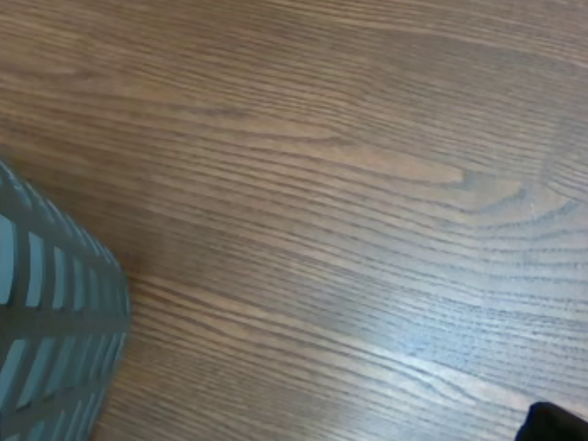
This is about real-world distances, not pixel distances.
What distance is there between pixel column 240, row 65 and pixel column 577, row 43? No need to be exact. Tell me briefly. Roughly 22 cm.
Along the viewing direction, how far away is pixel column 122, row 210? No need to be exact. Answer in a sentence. It's roughly 36 cm from the lens.
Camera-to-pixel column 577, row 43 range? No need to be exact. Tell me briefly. Roughly 38 cm from the viewpoint.
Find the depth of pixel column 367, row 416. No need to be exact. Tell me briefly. Estimated at 33 cm.
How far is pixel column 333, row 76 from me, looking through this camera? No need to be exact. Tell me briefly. Depth: 38 cm.
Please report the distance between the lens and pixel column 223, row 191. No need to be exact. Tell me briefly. About 36 cm.
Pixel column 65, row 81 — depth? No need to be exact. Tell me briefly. About 38 cm.
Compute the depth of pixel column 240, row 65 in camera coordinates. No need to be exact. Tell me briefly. Looks like 38 cm.
